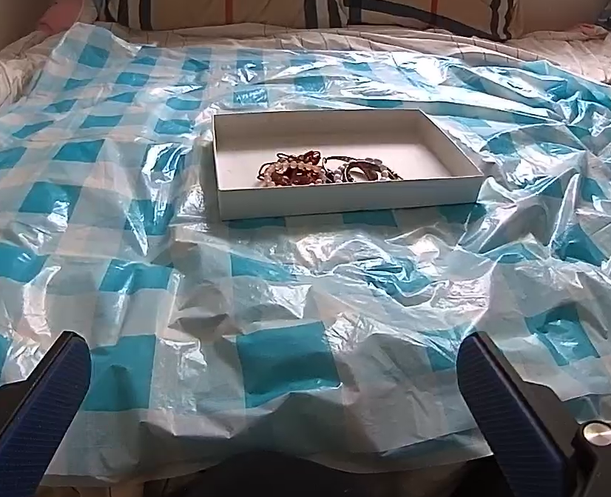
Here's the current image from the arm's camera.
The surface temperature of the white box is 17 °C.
Input: Can you tell how much farther the camera is from the point at <527, 204> than from the point at <547, 298> (m)?
Output: about 0.114 m
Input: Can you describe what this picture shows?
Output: A shallow white box holding some beaded jewelry sits on a crinkled blue-and-white checked plastic sheet, with striped cushions behind it and two dark gripper fingers in front.
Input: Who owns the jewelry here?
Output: I can't tell who owns it from the photo.
Input: Judging from the image, how far is the blue-and-white checked plastic sheet at <140, 289> from the shallow white tray at <348, 200> (m)?
Output: about 0.227 m
Input: How far is the point at <257, 200> located from the point at <169, 303> (m)?
Output: about 0.154 m
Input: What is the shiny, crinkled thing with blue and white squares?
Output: It's a checked plastic sheet spread out over the surface.
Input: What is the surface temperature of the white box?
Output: 17 °C
